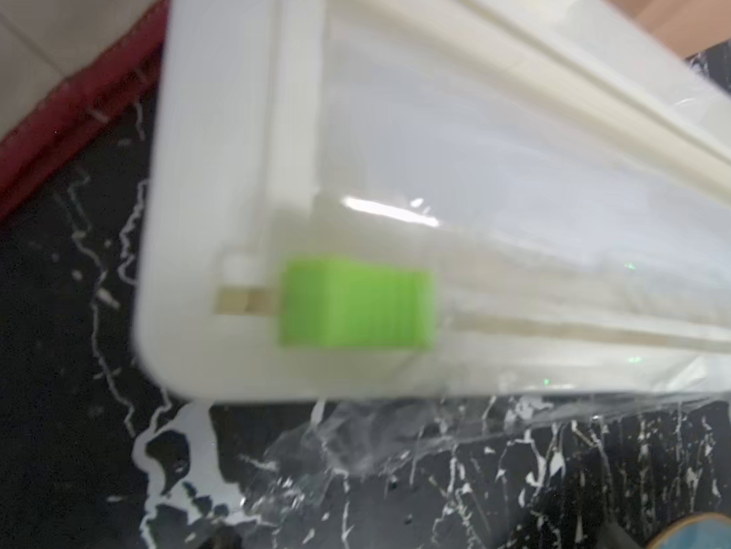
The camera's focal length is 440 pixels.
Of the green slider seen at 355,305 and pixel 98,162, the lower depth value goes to the green slider seen at 355,305.
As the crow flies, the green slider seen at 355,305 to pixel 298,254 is 0.5 inches.
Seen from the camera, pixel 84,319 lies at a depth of 4.6 inches.
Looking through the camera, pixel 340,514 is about 5.4 inches away.
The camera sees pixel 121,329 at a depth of 4.8 inches.
